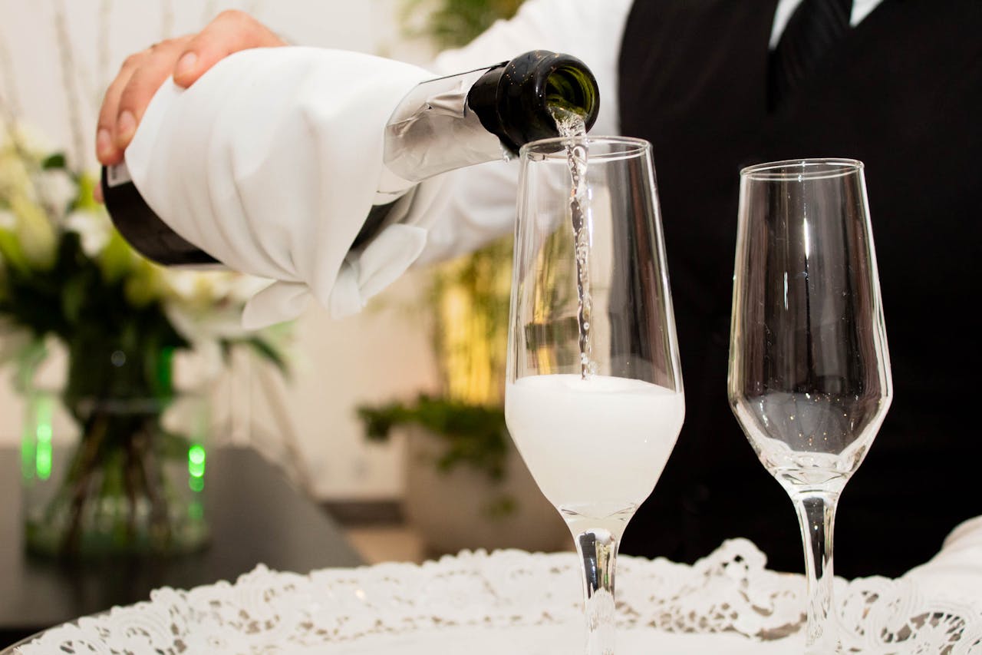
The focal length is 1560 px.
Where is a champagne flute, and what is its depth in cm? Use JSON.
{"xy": [591, 344], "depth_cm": 65.0}
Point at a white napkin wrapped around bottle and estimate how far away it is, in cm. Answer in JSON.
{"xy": [282, 171], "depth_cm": 71.0}
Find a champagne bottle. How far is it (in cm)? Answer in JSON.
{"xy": [411, 140], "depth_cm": 69.9}
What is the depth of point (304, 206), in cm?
71.6
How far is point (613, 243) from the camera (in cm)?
65.1
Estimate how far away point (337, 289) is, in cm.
74.1
